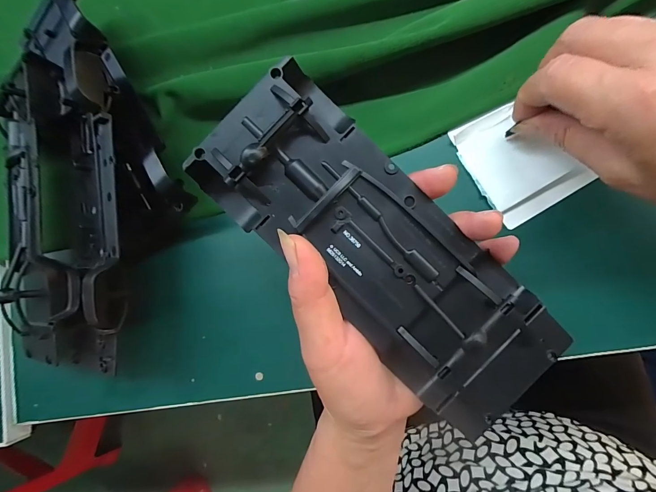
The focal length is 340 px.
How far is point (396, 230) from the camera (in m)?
0.15
